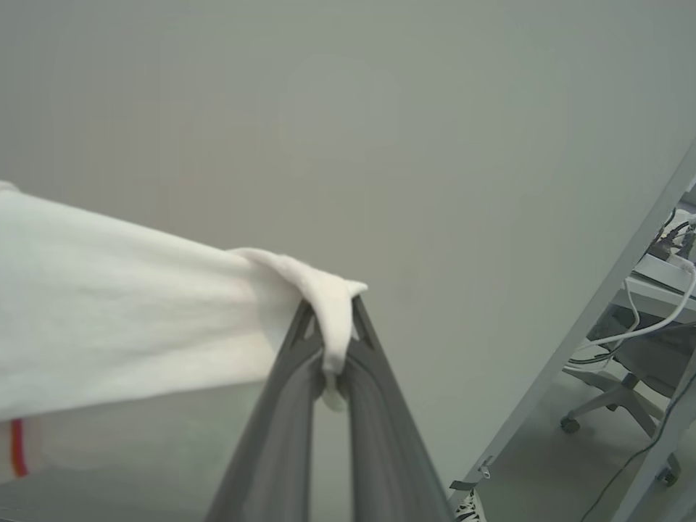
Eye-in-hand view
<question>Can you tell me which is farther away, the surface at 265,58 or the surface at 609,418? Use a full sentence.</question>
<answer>Between the surface at 265,58 and the surface at 609,418, the more distant from the lens is the surface at 609,418.</answer>
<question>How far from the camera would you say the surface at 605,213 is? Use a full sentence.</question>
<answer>The surface at 605,213 appears at a camera distance of 36.6cm.</answer>
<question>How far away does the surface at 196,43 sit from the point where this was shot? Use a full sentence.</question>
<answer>From where the picture was taken, the surface at 196,43 is about 27.1cm away.</answer>
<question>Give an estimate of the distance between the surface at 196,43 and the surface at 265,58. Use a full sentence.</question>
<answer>A string stretched from the surface at 196,43 to the surface at 265,58 would measure 5.6cm.</answer>
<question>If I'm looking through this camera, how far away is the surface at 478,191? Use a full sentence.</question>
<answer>The distance from the camera to the surface at 478,191 is 34.1cm.</answer>
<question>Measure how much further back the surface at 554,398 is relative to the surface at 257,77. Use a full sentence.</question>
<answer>The difference in camera distance, the surface at 554,398 minus the surface at 257,77, is 146.3cm.</answer>
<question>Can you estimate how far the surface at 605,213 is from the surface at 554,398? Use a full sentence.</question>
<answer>The real-world distance between the surface at 554,398 and the surface at 605,213 is approximately 170.6cm.</answer>
